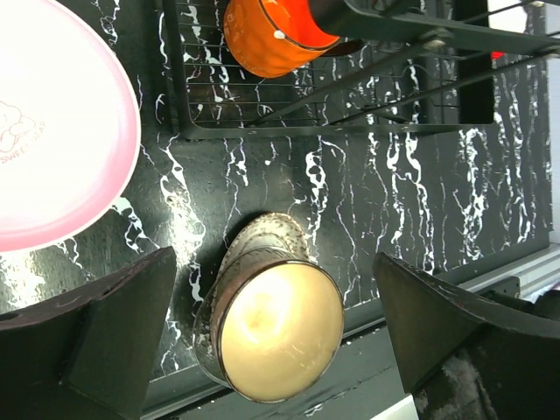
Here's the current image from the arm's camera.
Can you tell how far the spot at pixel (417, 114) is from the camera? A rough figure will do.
~48 centimeters
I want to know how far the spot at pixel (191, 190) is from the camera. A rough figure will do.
~34 centimeters
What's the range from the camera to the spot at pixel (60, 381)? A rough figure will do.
~7 centimeters
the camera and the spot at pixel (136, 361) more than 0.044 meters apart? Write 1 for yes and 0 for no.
1
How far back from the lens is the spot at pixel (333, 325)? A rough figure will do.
~34 centimeters
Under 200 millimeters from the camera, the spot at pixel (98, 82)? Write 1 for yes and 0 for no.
0
